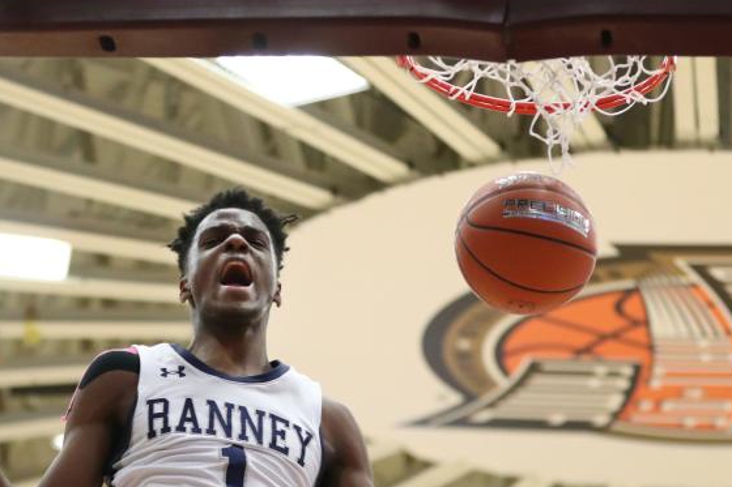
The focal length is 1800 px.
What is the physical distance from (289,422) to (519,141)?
7.78 m

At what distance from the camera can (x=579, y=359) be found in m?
13.7

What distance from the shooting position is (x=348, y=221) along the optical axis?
41.2 ft

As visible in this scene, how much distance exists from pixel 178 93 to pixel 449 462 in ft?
14.0

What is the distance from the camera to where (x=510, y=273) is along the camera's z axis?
6.96 m

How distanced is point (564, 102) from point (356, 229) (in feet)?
15.7

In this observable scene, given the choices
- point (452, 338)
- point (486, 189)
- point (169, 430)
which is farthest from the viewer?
point (452, 338)

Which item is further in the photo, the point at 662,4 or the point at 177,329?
the point at 177,329

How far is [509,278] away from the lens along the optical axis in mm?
6975

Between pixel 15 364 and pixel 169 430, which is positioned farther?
pixel 15 364

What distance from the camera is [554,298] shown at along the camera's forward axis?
6.98m

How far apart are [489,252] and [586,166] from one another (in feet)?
16.4

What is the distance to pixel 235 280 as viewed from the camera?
552 centimetres

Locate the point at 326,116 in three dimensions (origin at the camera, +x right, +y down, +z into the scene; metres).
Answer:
(-0.27, -0.87, 12.32)

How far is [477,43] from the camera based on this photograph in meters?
5.94

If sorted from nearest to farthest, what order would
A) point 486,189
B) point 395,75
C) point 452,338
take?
1. point 486,189
2. point 395,75
3. point 452,338

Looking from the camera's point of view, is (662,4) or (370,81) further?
(370,81)

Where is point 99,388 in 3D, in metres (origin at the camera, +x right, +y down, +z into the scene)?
(-0.78, 0.43, 5.28)

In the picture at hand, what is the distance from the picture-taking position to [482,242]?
706 centimetres

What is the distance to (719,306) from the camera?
13.3 meters

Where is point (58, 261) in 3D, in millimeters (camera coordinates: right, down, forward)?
(-2422, 144, 14090)

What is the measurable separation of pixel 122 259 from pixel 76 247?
177 centimetres

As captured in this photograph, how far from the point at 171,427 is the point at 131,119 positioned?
726cm
